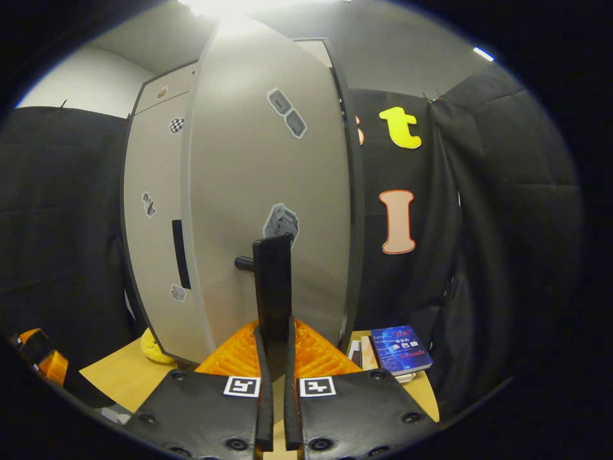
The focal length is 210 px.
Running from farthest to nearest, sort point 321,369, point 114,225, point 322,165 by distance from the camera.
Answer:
point 114,225
point 322,165
point 321,369

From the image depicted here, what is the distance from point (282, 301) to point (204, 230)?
0.08 metres

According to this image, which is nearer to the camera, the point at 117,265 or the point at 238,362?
the point at 238,362

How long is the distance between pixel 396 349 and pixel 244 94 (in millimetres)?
368

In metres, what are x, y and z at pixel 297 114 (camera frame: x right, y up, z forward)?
(-0.004, 0.118, 0.159)

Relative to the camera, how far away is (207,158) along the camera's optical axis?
12.0 centimetres

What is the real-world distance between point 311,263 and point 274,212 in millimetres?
59

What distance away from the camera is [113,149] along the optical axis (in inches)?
13.93

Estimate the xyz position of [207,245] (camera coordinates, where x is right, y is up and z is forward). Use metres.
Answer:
(-0.066, -0.011, 0.125)

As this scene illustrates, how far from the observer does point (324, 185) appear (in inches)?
6.89

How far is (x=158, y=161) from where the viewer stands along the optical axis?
143 millimetres

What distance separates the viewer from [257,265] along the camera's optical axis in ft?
0.40

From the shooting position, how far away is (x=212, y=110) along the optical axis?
11.6 cm

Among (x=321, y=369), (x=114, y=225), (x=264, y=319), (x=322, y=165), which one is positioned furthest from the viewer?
(x=114, y=225)

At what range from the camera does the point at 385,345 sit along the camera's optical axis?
231 mm

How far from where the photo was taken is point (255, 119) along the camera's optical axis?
13.8 cm

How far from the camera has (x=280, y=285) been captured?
0.14m

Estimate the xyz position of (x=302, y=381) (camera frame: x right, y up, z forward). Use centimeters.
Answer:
(0.2, -7.6, 6.8)

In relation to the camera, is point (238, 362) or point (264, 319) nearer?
point (238, 362)

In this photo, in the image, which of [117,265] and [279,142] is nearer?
[279,142]

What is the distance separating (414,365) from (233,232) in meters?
0.27

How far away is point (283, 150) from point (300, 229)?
7.5cm
